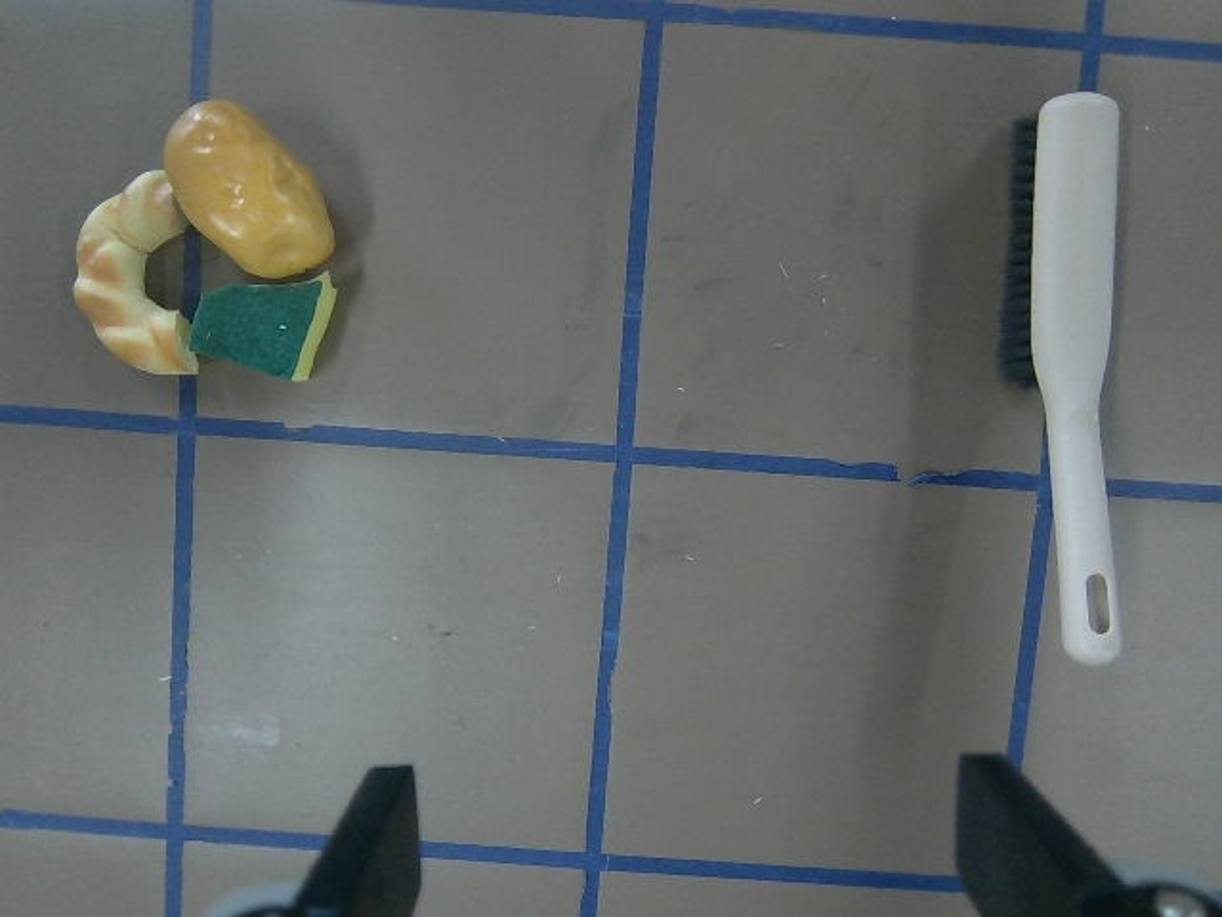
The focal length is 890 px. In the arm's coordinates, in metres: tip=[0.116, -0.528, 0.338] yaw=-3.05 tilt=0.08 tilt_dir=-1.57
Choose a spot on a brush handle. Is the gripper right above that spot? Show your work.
Brush handle: pixel (1079, 123)
Spot straight below the gripper: (638, 550)
Offset right in the image: about 0.213 m
Offset up in the image: about 0.209 m
Image right, in the arm's axes = (cos(yaw), sin(yaw)) = (cos(-3.05), sin(-3.05)) = (-0.996, -0.091)
Image up, in the arm's axes = (-sin(yaw), cos(yaw)) = (0.091, -0.996)
Move = offset right * image right + offset up * image up = 0.213 * (-0.996, -0.091) + 0.209 * (0.091, -0.996) = (-0.193, -0.228) m
Goal = tip + move = (0.116, -0.528) + (-0.193, -0.228) = (-0.077, -0.756) m
Length of the move = sqrt((-0.193)^2 + (-0.228)^2) = 0.299 m
Lined up (within 0.02 m)? 0.299 >= 0.02, so no
